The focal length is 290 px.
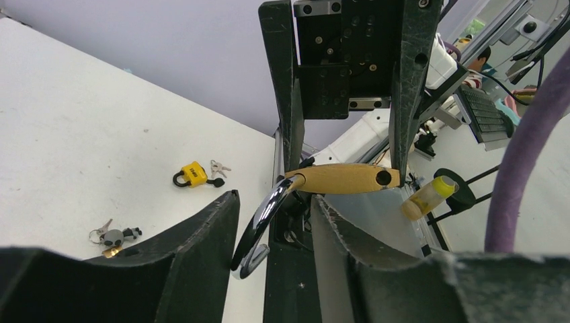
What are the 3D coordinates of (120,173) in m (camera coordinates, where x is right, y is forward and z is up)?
(-0.305, 0.541, -0.016)

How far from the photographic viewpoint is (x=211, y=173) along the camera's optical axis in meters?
0.655

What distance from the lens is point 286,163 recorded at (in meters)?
0.197

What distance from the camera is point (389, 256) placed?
0.071m

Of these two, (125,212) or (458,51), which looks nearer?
(125,212)

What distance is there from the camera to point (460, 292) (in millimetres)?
30

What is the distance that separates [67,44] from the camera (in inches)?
29.28

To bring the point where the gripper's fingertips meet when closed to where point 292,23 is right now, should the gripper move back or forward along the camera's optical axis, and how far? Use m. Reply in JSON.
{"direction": "forward", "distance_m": 0.048}

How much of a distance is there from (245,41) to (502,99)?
2.424m

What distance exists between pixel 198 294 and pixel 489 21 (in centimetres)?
87.3

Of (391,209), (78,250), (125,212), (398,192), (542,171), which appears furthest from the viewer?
(542,171)

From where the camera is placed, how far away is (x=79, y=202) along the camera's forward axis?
470 millimetres

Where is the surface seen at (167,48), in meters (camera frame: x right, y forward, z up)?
(-0.304, 0.755, 0.304)

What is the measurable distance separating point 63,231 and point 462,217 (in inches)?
107.99

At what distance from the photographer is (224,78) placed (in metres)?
0.811

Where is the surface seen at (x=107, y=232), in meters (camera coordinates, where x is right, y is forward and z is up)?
(-0.272, 0.447, -0.104)

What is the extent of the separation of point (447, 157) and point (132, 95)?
2540 mm

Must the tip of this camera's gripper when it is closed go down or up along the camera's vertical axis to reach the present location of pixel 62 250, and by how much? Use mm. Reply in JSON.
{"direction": "down", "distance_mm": 106}

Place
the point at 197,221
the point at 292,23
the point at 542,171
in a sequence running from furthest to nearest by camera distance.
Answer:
1. the point at 542,171
2. the point at 292,23
3. the point at 197,221

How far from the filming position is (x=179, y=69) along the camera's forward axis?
2.599 feet

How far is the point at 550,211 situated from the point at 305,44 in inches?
97.24

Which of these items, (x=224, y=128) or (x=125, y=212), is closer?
(x=125, y=212)

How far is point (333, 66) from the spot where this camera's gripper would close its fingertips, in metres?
0.125

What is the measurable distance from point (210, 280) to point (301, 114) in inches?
6.14

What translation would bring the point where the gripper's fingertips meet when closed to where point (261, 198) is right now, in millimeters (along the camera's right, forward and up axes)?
(-45, 534, -62)

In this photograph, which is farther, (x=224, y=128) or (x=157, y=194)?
(x=224, y=128)

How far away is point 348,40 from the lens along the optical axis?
209 mm
